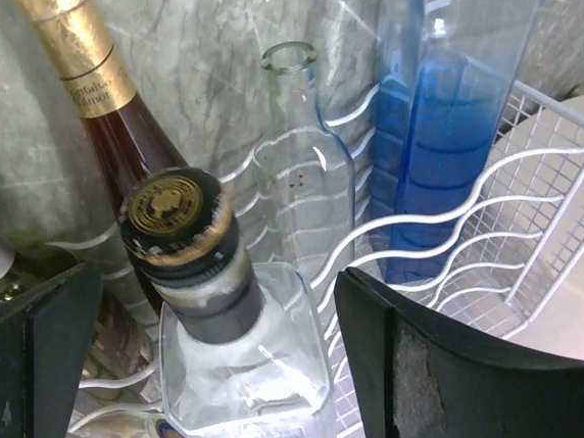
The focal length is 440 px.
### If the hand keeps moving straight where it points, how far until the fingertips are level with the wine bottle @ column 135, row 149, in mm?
Roughly 82 mm ahead of the tips.

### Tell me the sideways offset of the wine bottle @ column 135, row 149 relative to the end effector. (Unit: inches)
1.7 in to the left, more or less.

